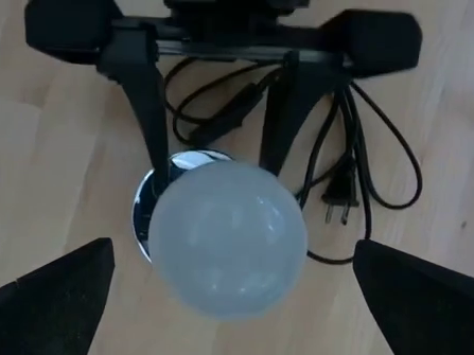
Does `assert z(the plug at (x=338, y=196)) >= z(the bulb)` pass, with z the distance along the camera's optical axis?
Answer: yes
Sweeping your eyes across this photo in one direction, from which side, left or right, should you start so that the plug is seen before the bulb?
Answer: right
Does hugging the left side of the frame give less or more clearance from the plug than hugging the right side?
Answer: more
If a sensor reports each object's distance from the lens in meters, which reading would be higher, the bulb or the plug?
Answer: the plug
